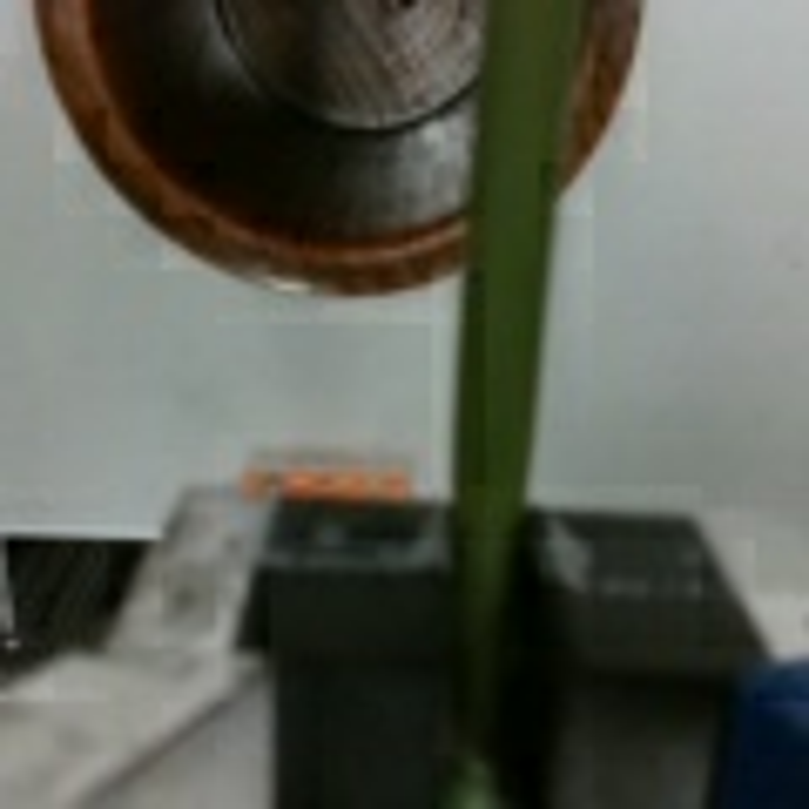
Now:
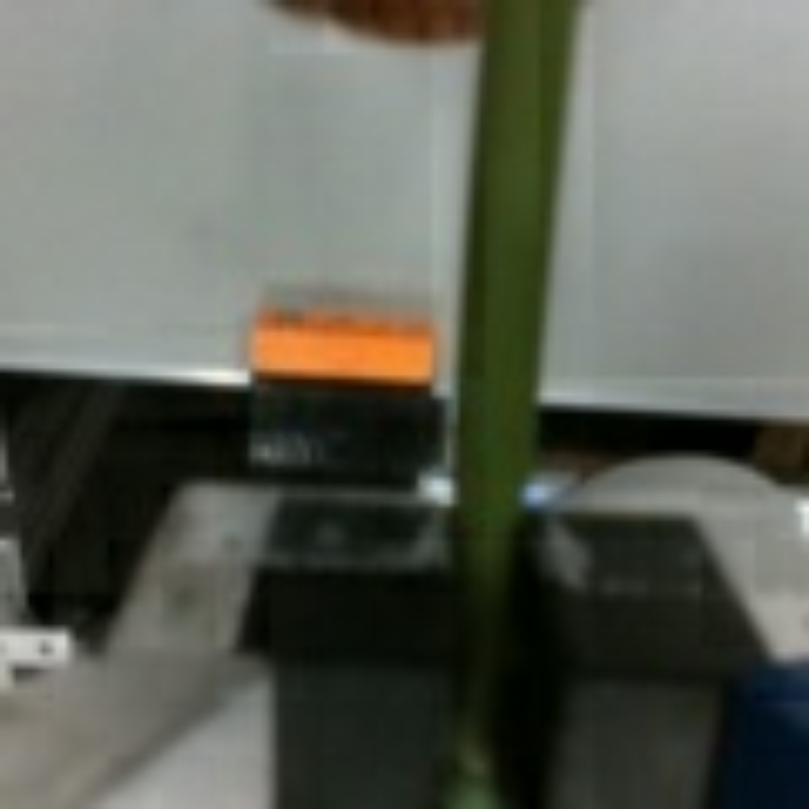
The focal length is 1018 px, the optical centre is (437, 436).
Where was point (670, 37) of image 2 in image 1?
[607, 225]
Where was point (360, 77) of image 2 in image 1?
hidden
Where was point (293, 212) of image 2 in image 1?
[273, 386]
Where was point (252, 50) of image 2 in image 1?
hidden
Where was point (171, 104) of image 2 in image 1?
[161, 297]
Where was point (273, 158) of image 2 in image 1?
[253, 340]
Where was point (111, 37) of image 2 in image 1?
[106, 244]
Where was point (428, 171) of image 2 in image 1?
[395, 346]
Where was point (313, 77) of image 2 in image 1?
hidden
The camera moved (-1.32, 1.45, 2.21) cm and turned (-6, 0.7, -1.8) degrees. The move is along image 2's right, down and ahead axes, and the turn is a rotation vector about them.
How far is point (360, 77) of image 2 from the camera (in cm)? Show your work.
Match in image 1: hidden, so can't triangulate
Depth by eye: about 29.3 cm
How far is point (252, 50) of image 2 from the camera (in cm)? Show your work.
Match in image 1: hidden, so can't triangulate
Depth by eye: about 28.8 cm
